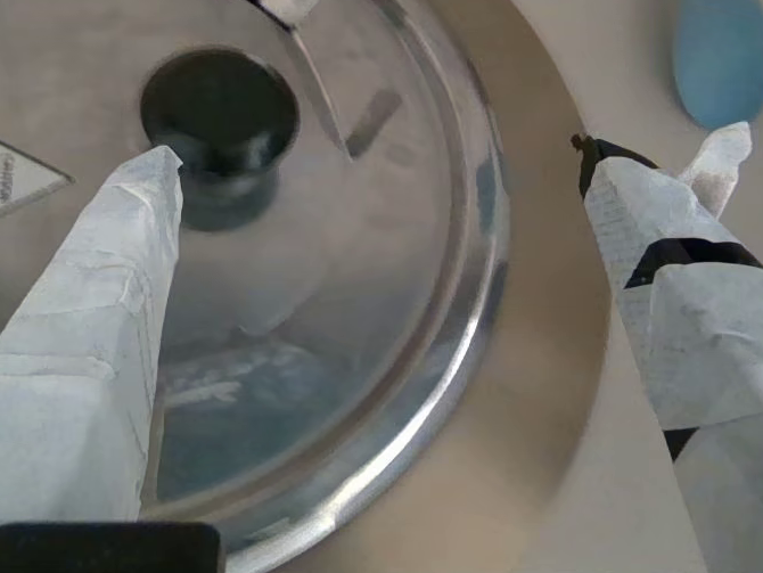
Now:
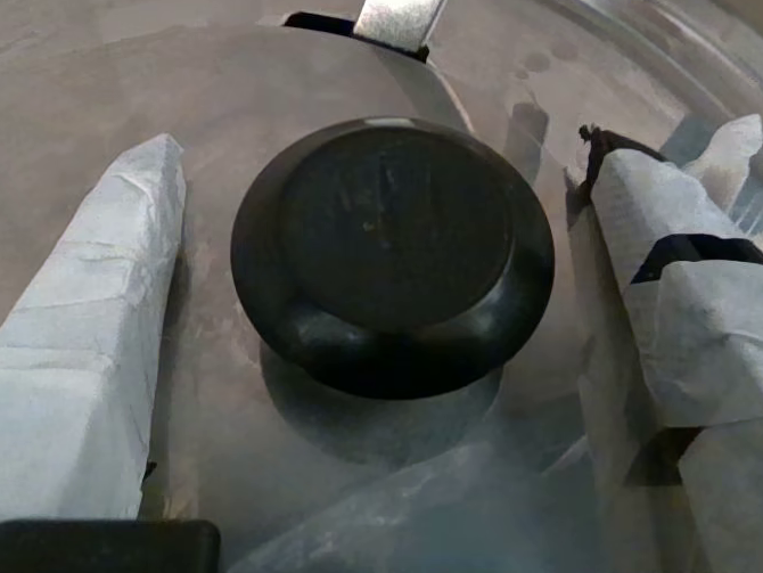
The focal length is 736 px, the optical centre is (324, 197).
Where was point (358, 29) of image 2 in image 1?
[261, 2]
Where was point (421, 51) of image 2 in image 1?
[291, 27]
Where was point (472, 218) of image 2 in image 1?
[258, 104]
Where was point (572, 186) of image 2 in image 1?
[337, 119]
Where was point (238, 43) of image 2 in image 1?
out of view
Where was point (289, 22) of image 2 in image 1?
out of view
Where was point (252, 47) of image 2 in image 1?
out of view
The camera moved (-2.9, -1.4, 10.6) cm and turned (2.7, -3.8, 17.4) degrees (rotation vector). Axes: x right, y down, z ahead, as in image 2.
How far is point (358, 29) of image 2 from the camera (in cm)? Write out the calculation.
Match in image 1: (261, 2)
Lens distortion: small
Without the rotation = (261, 2) rotated by (-2.7, 3.8, -17.4) degrees = (260, 59)
Disparity in x = 260 - 358 = -98 px
Pixels from centre = 260 - 324 = -64 px
Depth = (focal length * move right - pixels from centre * move ahead) / disparity = (736 * (-2.9) - (-64) * 10.6) / (-98) = (-2134.4 - (-678.4)) / (-98) = -1456 / (-98) = 14.9 cm
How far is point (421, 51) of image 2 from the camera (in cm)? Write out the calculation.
Match in image 1: (291, 27)
Lens distortion: small
Without the rotation = (291, 27) rotated by (-2.7, 3.8, -17.4) degrees = (296, 73)
Disparity in x = 296 - 421 = -125 px
Pixels from centre = 296 - 324 = -28 px
Depth = (focal length * move right - pixels from centre * move ahead) / disparity = (736 * (-2.9) - (-28) * 10.6) / (-125) = (-2134.4 - (-296.8)) / (-125) = -1837.6 / (-125) = 14.7 cm
